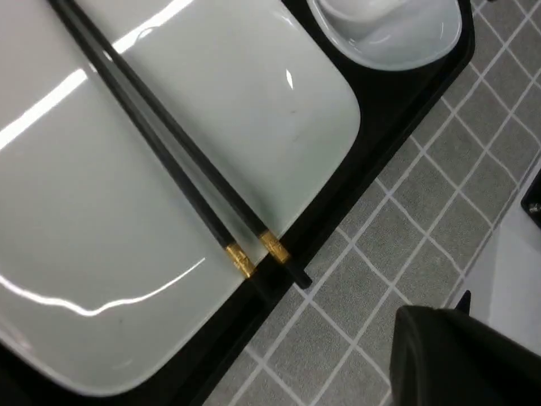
Operator: How far into the scene is the point at (x=500, y=250), counting from the camera? In cm, please. No need to be exact. Digits only.
Robot: 40
Operator: Say whether the point at (x=179, y=369) is located less than 11 cm from the camera that shot this.
Robot: no
Operator: Between the point at (x=79, y=148) and the point at (x=496, y=80), which is at greater depth?
Robot: point at (x=496, y=80)
Operator: From where the camera is, is the point at (x=262, y=287) the more distant one compared to the point at (x=500, y=168)?
Robot: no
Operator: From where this photo was taken, how far away is the point at (x=472, y=70)? In cm, please. No need to be exact. Digits only.
Robot: 41
Operator: What distance separates the point at (x=179, y=369) from the point at (x=496, y=80)? In cm, please. No need to be exact. Digits only.
Robot: 34
